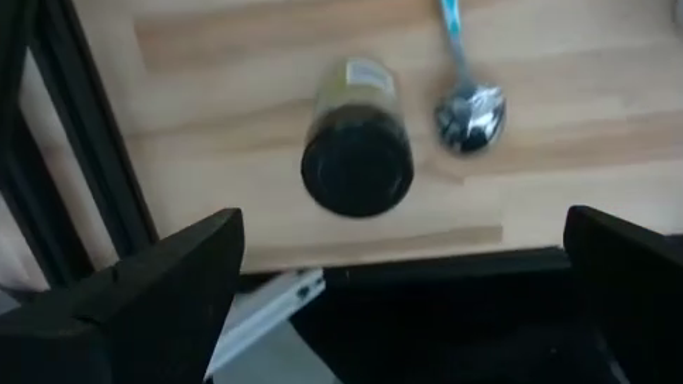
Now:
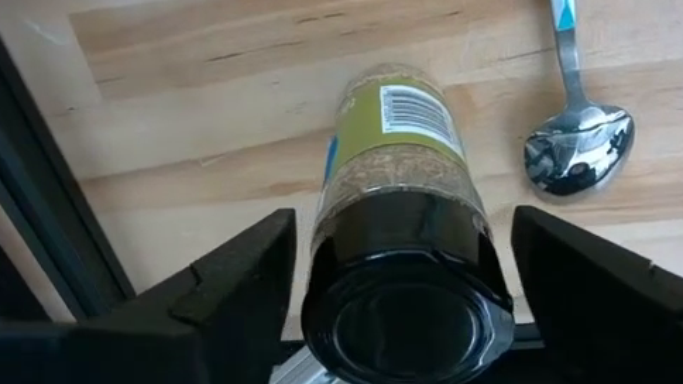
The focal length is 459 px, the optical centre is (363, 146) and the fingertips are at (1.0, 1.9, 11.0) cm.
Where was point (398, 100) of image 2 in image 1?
[357, 67]
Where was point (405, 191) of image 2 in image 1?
[361, 104]
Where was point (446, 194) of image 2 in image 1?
[384, 109]
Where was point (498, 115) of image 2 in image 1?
[418, 92]
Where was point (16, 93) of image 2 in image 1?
[91, 71]
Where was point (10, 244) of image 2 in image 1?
[67, 189]
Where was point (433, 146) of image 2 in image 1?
[378, 88]
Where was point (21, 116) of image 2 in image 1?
[93, 87]
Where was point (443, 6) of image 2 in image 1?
[378, 18]
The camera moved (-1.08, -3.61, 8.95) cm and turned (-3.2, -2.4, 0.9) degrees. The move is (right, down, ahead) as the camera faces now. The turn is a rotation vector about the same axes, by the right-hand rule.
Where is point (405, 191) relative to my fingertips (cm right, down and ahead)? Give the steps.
Match in image 1: (361, 104)
Lens distortion: small
With the camera's turn undone = (361, 104) rotated by (3.2, 2.4, -0.9) degrees = (379, 78)
Disparity in y = 78 - 191 = -113 px
Pixels from centre = 78 - 146 = -68 px
Depth = (focal length × move down - pixels from centre × move ahead) / disparity = (459 × (-3.61) - (-68) × 8.95) / (-113) = (-1656.99 - (-608.6)) / (-113) = -1048.39 / (-113) = 9.3 cm
Right of the camera = (x - centre x) × depth / focal length = (405 - 363) × 9.3 / 459 = 0.9 cm
Down from the camera = (y - centre y) × depth / focal length = (191 - 146) × 9.3 / 459 = 0.9 cm
From the fingertips = (right, down, depth) - fingertips = (0.9, 0.9, 9.3) - (1.0, 1.9, 11.0) = (-0.1, -1.0, -1.7) cm
Is that point where the fingertips would close? maybe
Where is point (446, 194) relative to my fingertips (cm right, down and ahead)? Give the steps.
Match in image 1: (384, 109)
Lens distortion: small
With the camera's turn undone = (384, 109) rotated by (3.2, 2.4, -0.9) degrees = (403, 82)
Disparity in y = 82 - 194 = -112 px
Pixels from centre = 82 - 146 = -64 px
Depth = (focal length × move down - pixels from centre × move ahead) / disparity = (459 × (-3.61) - (-64) × 8.95) / (-112) = (-1656.99 - (-572.8)) / (-112) = -1084.19 / (-112) = 9.7 cm
Right of the camera = (x - centre x) × depth / focal length = (446 - 363) × 9.7 / 459 = 1.8 cm
Down from the camera = (y - centre y) × depth / focal length = (194 - 146) × 9.7 / 459 = 1.0 cm
From the fingertips = (right, down, depth) - fingertips = (1.8, 1.0, 9.7) - (1.0, 1.9, 11.0) = (0.8, -0.9, -1.3) cm
Is that point where the fingertips would close? maybe
